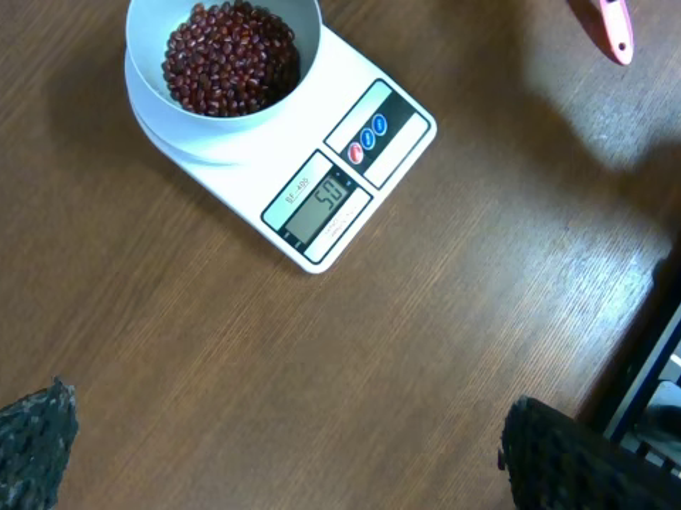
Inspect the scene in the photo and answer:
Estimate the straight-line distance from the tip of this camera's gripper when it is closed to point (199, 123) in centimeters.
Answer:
23.7

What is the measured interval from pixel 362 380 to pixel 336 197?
13.7 cm

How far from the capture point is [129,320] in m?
0.33

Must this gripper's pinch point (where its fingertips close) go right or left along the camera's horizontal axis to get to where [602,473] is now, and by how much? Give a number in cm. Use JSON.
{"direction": "right", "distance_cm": 5.0}

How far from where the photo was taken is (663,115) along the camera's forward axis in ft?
1.33

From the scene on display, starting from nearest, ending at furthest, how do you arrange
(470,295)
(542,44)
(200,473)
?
(200,473)
(470,295)
(542,44)

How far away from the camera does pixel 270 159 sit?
0.33 metres

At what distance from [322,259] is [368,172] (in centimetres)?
7.4

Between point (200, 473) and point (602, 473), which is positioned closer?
point (602, 473)

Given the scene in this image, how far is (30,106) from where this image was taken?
338mm

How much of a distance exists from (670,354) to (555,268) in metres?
0.10

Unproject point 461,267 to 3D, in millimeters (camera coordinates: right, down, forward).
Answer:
(93, 9, 366)

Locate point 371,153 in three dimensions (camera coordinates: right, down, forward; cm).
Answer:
(2.2, -7.6, 34.9)

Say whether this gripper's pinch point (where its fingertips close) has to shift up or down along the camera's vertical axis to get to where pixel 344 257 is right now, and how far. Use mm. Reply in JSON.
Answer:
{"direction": "up", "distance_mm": 32}

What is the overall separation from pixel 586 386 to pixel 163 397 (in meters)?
0.32

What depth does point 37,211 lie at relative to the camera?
1.078 feet

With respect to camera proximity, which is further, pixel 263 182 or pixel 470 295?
pixel 470 295

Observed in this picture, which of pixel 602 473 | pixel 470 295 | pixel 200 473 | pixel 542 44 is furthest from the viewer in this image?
pixel 542 44

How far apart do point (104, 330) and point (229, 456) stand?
130 mm

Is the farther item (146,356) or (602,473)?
(146,356)

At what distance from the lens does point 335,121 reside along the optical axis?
34.3 centimetres

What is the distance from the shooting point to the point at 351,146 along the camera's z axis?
345 millimetres

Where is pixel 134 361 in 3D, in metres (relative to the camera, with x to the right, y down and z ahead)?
(-0.151, 0.078, 0.324)

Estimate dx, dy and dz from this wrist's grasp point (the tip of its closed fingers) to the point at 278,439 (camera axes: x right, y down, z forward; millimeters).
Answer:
(-35, 101, 236)

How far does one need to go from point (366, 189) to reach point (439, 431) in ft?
0.61

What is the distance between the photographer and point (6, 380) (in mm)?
311

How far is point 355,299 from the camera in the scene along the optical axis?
35.1cm
